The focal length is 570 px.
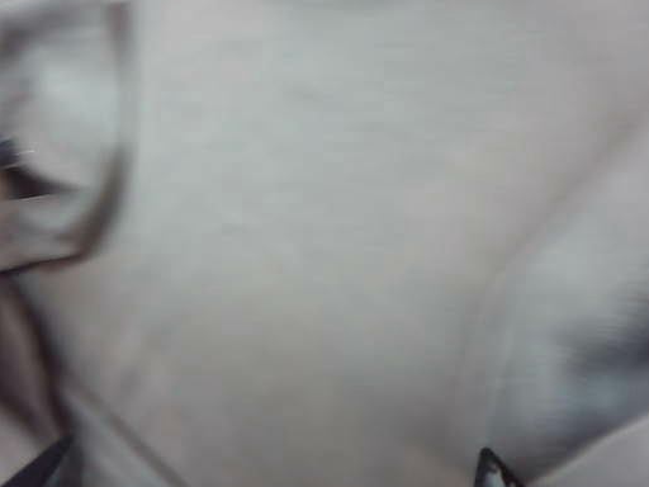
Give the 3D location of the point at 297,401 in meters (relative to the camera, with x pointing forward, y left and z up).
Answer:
(0.210, 0.010, -0.057)

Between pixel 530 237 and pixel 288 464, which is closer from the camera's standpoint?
pixel 530 237

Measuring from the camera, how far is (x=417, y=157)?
0.555ft

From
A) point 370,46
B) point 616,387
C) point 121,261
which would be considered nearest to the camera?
point 616,387

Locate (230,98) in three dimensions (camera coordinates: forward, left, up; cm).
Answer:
(22.7, 3.7, 5.7)

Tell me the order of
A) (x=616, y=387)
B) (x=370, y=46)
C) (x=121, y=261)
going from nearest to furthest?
(x=616, y=387)
(x=370, y=46)
(x=121, y=261)

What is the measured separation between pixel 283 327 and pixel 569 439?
10.3cm

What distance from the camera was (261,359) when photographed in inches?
8.63

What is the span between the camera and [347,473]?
0.195 meters

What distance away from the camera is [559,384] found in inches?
5.66

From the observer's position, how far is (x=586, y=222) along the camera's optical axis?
13.9 centimetres

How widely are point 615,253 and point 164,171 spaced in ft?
0.611

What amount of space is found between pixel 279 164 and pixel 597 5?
0.112m

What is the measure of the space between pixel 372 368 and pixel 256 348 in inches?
2.10

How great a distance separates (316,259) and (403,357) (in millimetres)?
45

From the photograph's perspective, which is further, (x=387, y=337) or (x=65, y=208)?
(x=65, y=208)

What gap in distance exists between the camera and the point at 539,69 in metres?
0.144

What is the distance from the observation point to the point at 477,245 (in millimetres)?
160

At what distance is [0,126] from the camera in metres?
0.319

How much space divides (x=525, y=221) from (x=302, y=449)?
0.384ft

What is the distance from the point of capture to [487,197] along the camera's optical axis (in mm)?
156

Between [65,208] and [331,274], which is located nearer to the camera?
[331,274]

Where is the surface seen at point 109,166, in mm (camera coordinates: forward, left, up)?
(278, 103, 37)
